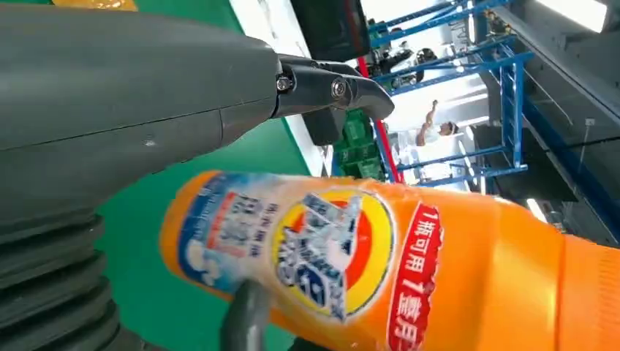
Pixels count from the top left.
Is the spot at x=211, y=321 nearer to the camera than the spot at x=150, y=248, or the other way round?
Answer:
Closer: the spot at x=150, y=248
Give an estimate of the distance between the spot at x=150, y=248 and the spot at x=211, y=321.
Answer:
Close to 15.5 cm.
What distance separates the spot at x=148, y=253 from the camera?
Answer:
That's 38.4 cm.
